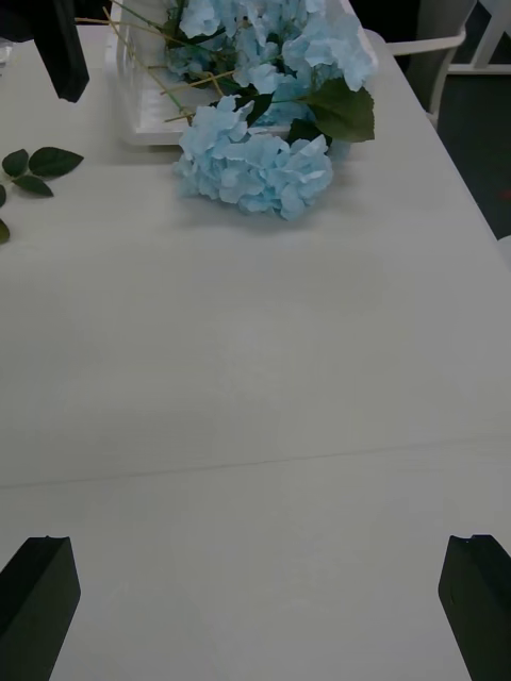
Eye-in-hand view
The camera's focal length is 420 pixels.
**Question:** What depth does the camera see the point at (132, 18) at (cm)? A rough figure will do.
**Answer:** 67 cm

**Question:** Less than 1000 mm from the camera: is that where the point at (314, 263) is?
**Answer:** yes

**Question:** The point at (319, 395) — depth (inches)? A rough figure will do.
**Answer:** 17 in

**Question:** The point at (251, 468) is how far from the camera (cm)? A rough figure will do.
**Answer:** 40 cm

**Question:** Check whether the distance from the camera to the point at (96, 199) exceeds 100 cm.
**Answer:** no

